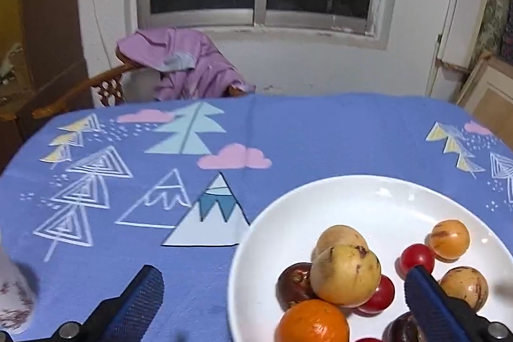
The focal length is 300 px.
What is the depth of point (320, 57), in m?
1.234
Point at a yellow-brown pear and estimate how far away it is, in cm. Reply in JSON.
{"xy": [344, 276], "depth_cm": 16.2}
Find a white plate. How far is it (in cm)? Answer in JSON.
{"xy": [379, 201], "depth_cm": 28.8}
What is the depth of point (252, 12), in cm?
117.2
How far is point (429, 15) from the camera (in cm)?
111.3
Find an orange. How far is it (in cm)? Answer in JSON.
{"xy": [311, 333], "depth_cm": 15.2}
